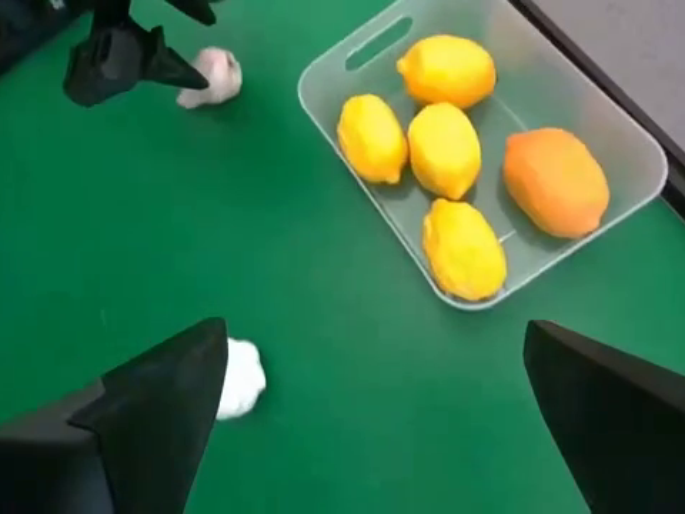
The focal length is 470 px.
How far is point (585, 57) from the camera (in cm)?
32.3
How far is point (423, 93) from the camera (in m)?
0.323
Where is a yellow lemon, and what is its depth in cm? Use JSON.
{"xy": [370, 133], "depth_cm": 31.8}
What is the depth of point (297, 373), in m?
0.340
